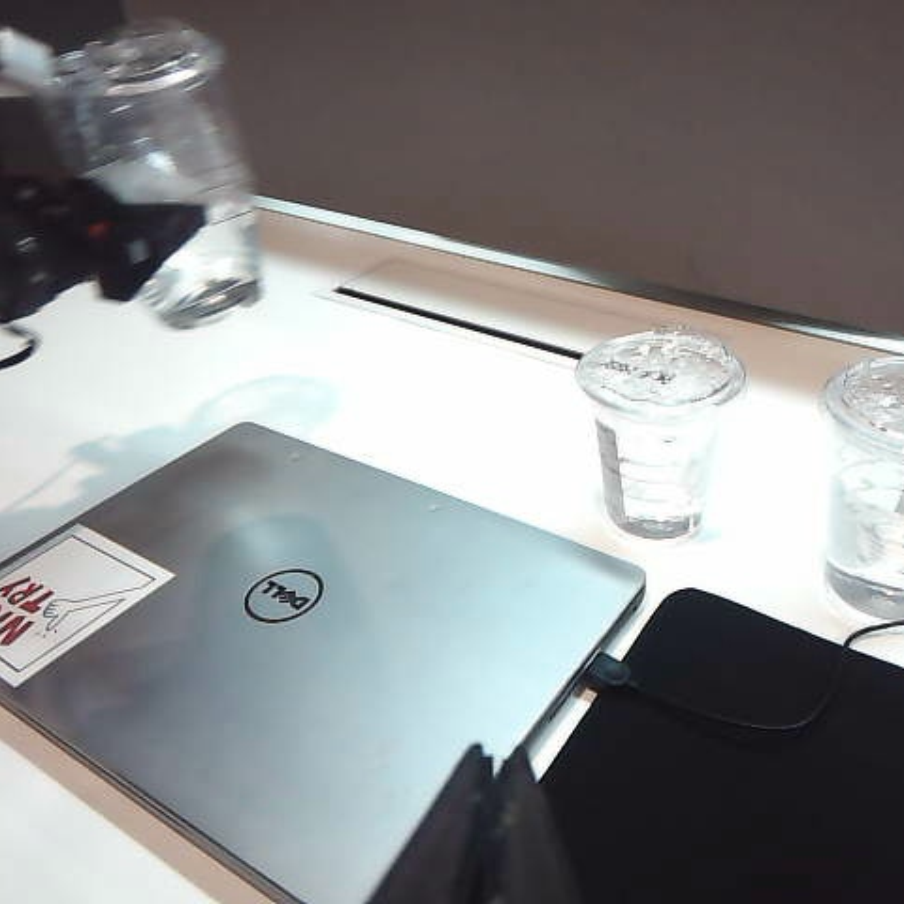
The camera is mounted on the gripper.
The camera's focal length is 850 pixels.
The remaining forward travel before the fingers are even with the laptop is 25.8 centimeters.
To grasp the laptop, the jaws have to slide left.
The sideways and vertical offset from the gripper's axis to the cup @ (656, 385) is 4.2 centimeters to the right and 13.3 centimeters down.
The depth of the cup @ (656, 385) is 46.8 centimeters.
